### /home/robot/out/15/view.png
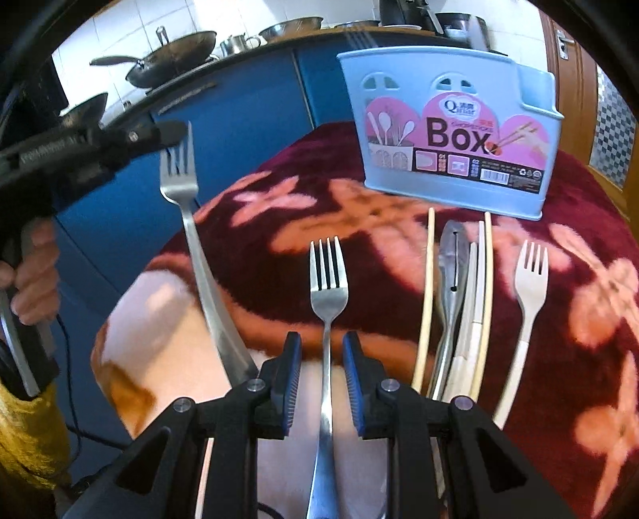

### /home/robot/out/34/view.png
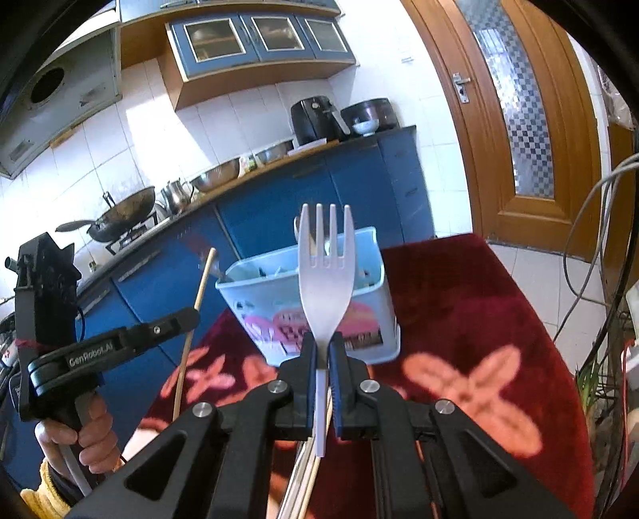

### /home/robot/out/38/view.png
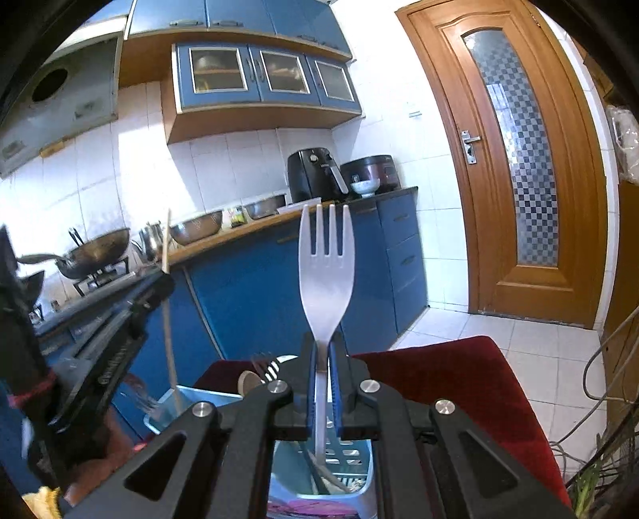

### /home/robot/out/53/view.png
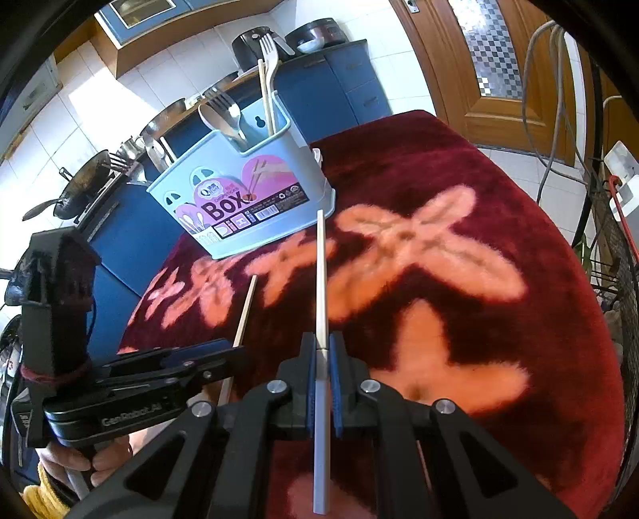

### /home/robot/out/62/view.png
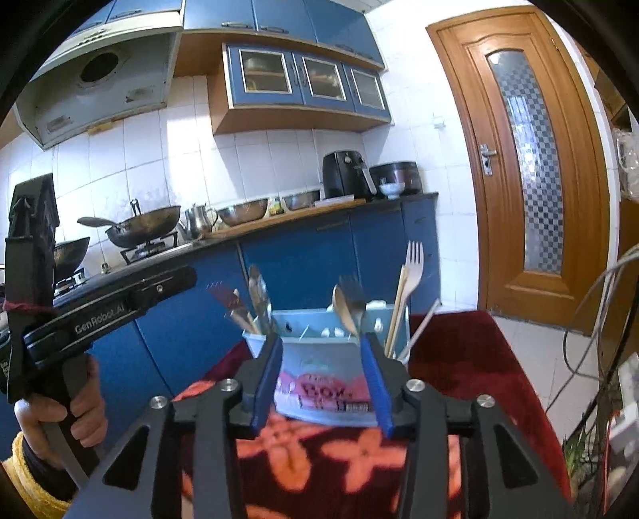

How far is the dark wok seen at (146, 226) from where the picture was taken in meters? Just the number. 0.648
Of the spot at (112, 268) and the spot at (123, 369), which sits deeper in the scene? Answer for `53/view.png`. spot at (112, 268)
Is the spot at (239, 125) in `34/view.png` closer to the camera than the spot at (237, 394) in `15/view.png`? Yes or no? No.
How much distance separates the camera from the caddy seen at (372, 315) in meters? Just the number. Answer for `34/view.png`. 0.240
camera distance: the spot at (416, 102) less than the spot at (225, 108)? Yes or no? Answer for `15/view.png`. Yes.
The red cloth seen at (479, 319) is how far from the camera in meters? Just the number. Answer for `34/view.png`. 0.260
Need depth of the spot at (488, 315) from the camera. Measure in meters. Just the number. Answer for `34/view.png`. 0.258
